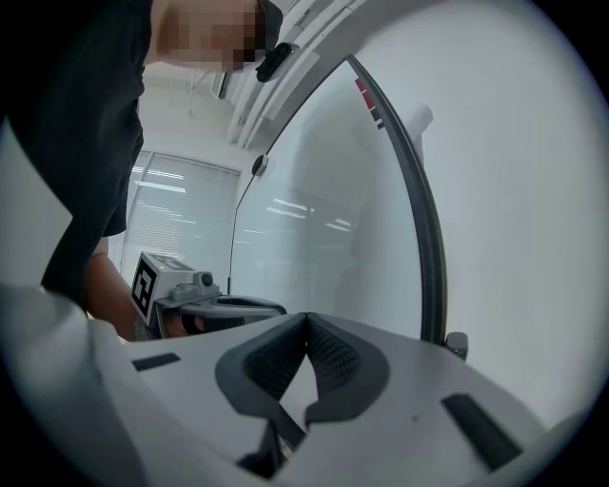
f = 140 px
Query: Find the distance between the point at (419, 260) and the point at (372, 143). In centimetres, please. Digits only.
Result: 15.3
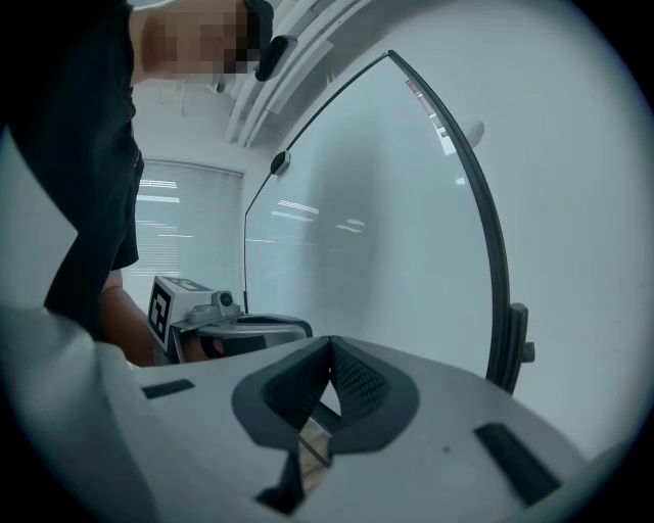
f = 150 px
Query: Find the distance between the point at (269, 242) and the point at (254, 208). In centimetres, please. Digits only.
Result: 38.4
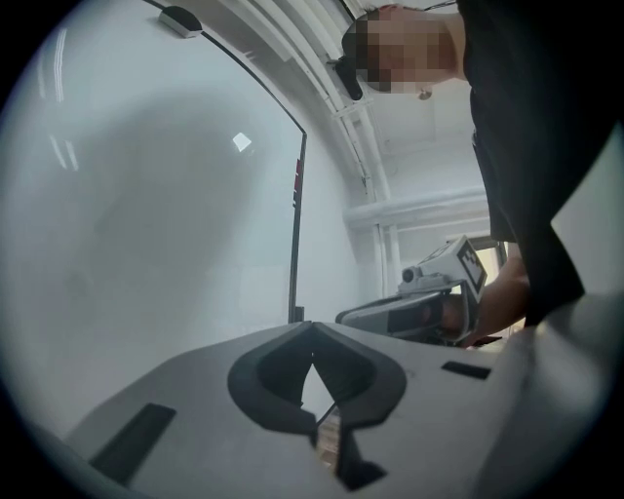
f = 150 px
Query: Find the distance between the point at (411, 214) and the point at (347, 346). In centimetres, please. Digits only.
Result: 182.0
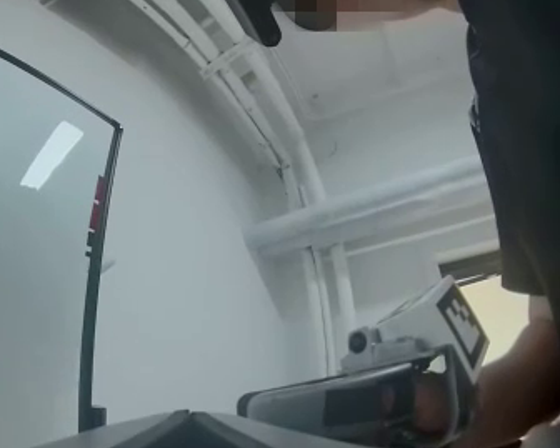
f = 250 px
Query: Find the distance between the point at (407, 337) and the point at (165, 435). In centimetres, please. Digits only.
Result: 17.4
